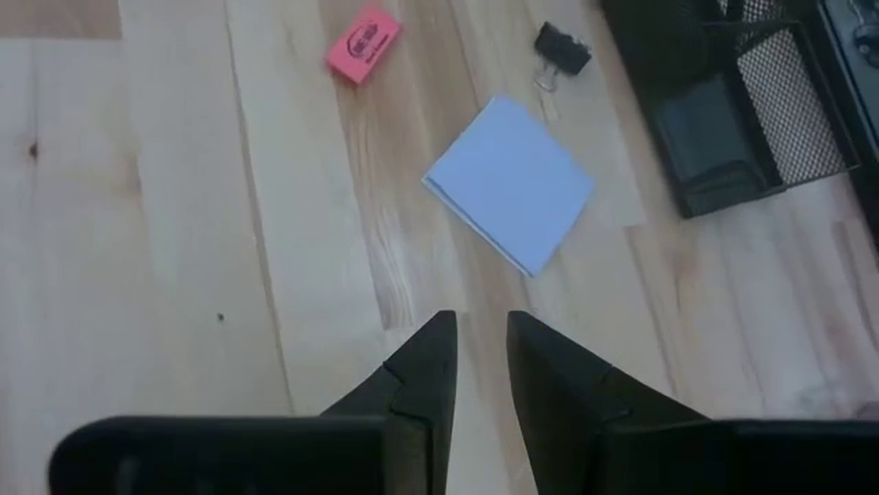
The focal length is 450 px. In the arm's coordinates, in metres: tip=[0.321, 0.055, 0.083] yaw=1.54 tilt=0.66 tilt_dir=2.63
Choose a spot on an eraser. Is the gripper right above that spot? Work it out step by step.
Eraser: pixel (355, 54)
Where the gripper would land: (386, 334)
Offset right in the picture ≈ -0.021 m
Offset up in the picture ≈ 0.136 m
Picture right, in the arm's axes = (cos(yaw), sin(yaw)) = (cos(1.54), sin(1.54)) = (0.031, 1.000)
Picture up, in the arm's axes = (-sin(yaw), cos(yaw)) = (-1.000, 0.031)
Move = offset right · picture right + offset up · picture up = -0.021 · (0.031, 1.000) + 0.136 · (-1.000, 0.031) = (-0.137, -0.017) m
New position = tip + move = (0.321, 0.055) + (-0.137, -0.017) = (0.184, 0.038) m
Distance to move = √((-0.137)² + (-0.017)²) = 0.138 m
Lined up (within 0.02 m)? 0.138 ≥ 0.02, so no
